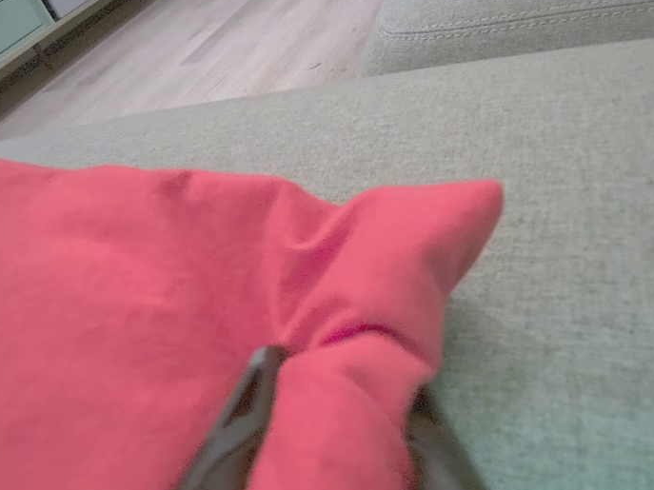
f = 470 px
<question>How far is pixel (228, 72) away from the garment at (46, 322), in mm? Just the number.</question>
<answer>1474</answer>
<question>Give me the depth of pixel (52, 402). I need it in mm. Just the number.</question>
<answer>87</answer>
<question>Which sits further from the lens, the garment at (46, 322) or pixel (277, 16)?</question>
<answer>pixel (277, 16)</answer>
<question>When you look at this picture and think about how far things are from the camera, which would you say is nearer, pixel (580, 480) or pixel (228, 72)?</question>
<answer>pixel (580, 480)</answer>
<question>Camera-to-pixel (84, 269) range, in mm? Just the number.</question>
<answer>109</answer>
<question>What's the camera depth reading for pixel (52, 398), in mm? Just the number.</question>
<answer>88</answer>
